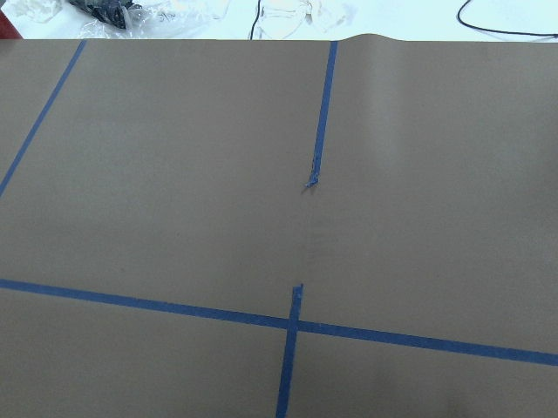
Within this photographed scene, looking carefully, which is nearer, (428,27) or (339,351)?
(339,351)

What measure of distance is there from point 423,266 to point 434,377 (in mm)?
104

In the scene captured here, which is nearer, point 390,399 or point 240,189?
point 390,399

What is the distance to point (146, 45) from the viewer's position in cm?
62.4

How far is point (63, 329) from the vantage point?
1.386 feet

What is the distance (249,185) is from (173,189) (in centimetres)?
9.3

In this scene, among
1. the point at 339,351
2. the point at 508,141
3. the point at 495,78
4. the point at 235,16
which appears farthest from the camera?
the point at 235,16

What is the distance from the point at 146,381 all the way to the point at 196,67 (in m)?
0.421

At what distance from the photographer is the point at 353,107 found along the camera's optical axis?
0.511 metres

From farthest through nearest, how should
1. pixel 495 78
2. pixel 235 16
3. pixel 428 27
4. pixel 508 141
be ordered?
pixel 235 16 → pixel 428 27 → pixel 495 78 → pixel 508 141

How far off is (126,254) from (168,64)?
301 millimetres

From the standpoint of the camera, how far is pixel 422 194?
1.448 ft

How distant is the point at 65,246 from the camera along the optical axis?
470 millimetres

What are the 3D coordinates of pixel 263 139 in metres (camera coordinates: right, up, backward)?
(-0.020, 0.089, -0.506)

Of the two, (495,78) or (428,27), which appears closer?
(495,78)

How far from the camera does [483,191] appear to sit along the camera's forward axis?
1.424ft

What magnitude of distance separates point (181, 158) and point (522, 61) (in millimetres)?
448

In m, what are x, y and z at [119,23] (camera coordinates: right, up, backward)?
(-0.313, 0.368, -0.793)

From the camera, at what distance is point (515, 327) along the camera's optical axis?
36.6 centimetres

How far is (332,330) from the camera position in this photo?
0.386 m

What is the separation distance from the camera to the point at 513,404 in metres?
0.338

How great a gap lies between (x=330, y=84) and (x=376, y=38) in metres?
0.102

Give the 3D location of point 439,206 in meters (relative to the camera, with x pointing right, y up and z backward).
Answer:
(0.171, 0.005, -0.432)
